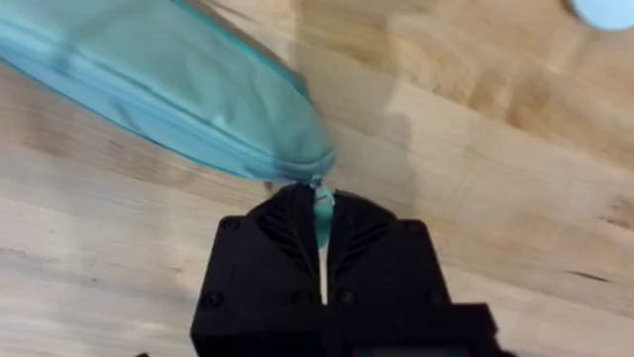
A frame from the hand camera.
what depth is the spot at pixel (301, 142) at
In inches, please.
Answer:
About 8.1 inches.
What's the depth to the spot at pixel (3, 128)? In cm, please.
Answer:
About 24.0 centimetres.
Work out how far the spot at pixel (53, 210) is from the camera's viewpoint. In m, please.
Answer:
About 0.269 metres.
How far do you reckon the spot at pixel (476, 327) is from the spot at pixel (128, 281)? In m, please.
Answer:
About 0.290 metres.
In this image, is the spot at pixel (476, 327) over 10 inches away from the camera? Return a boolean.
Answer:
False
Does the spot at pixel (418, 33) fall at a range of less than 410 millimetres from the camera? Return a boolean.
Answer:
True
